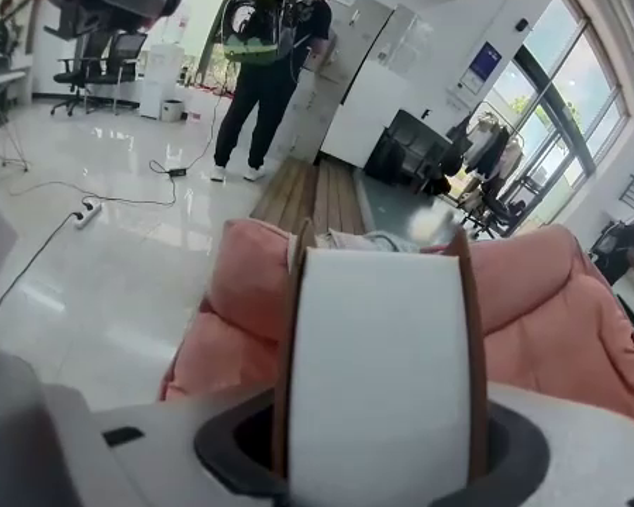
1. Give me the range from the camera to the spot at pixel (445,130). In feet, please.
~7.2 ft
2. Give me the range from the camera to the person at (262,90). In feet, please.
~4.2 ft
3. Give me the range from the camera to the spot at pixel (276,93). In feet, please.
~4.3 ft
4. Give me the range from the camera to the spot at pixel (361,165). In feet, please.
~7.3 ft
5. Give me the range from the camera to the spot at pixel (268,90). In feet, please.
~4.2 ft
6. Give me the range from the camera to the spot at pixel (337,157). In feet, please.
~7.2 ft
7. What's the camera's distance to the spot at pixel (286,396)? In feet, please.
~0.2 ft
